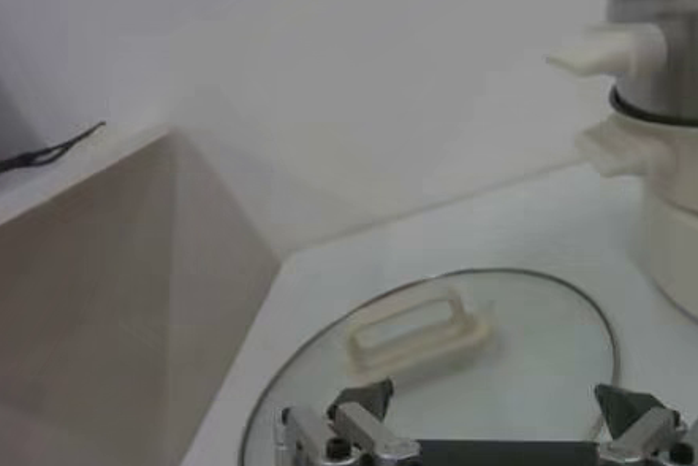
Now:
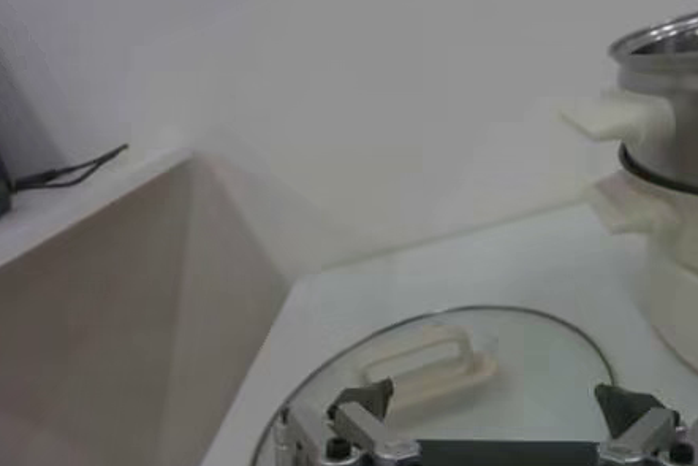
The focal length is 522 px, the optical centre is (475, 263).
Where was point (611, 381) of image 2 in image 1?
[611, 342]
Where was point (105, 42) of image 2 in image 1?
[73, 13]
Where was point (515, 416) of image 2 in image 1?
[511, 375]
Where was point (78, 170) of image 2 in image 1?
[54, 150]
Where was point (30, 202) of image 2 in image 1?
[4, 181]
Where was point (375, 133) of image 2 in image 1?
[360, 100]
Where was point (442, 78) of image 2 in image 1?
[426, 38]
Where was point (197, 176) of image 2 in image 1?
[179, 152]
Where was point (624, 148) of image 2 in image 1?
[615, 90]
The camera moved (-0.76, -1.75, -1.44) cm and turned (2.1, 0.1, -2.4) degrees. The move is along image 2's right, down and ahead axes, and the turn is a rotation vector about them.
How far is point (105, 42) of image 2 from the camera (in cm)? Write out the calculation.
Match in image 1: (73, 13)
Lens distortion: small
Corrected for the turn = (73, 13) rotated by (-2.1, -0.1, 2.4) degrees = (89, 20)
Disparity in y = 20 − 42 = -22 px
Pixels from centre = 20 − 263 = -243 px
Depth = (focal length × move down − pixels from centre × move ahead) / disparity = (522 × (-1.75) − (-243) × (-1.44)) / (-22) = (-913.5 − 349.92) / (-22) = -1263.42 / (-22) = 57.4 cm
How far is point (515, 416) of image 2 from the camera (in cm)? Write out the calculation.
Match in image 1: (511, 375)
Lens distortion: small
Corrected for the turn = (511, 375) rotated by (-2.1, -0.1, 2.4) degrees = (505, 397)
Disparity in y = 397 − 416 = -19 px
Pixels from centre = 397 − 263 = 134 px
Depth = (focal length × move down − pixels from centre × move ahead) / disparity = (522 × (-1.75) − 134 × (-1.44)) / (-19) = (-913.5 − (-192.96)) / (-19) = -720.54 / (-19) = 37.9 cm
